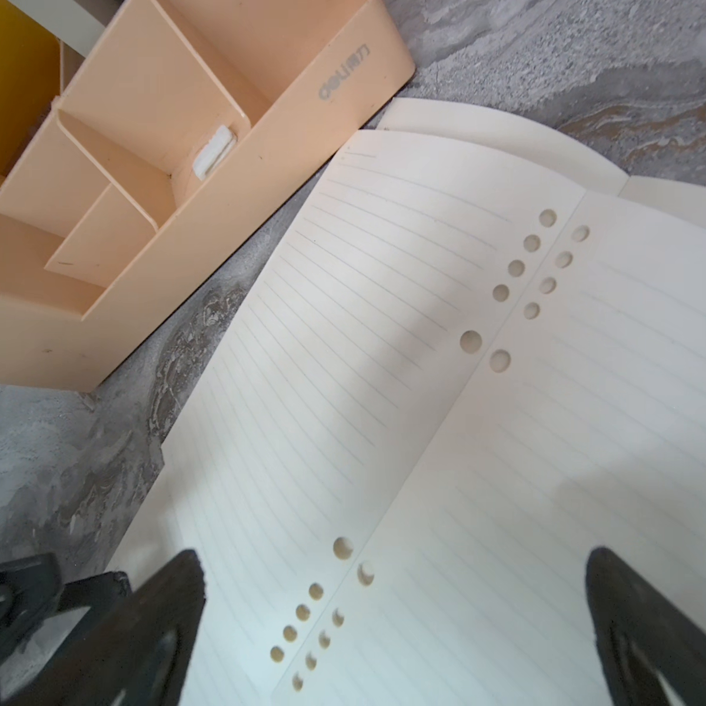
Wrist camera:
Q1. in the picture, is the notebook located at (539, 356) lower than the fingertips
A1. no

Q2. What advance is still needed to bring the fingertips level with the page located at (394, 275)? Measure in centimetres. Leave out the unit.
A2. 11.1

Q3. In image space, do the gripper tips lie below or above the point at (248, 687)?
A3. above

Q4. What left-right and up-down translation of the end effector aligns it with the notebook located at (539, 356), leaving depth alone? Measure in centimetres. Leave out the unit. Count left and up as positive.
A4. (-5.1, 2.0)

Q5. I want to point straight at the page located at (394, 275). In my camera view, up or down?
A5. up

